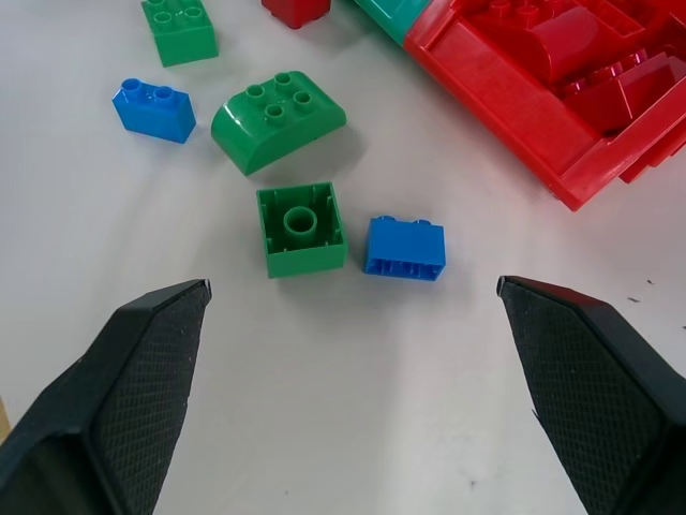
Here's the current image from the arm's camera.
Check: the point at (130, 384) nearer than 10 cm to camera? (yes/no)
Yes.
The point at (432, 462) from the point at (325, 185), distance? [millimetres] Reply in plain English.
The point at (432, 462) and the point at (325, 185) are 116 mm apart.
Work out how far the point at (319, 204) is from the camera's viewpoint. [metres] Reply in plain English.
The distance from the camera to the point at (319, 204) is 0.181 m.
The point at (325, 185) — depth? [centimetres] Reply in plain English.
The depth of the point at (325, 185) is 17.7 cm.
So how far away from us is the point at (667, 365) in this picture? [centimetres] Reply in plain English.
The point at (667, 365) sits 6.3 cm from the camera.
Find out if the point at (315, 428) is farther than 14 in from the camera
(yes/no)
No.
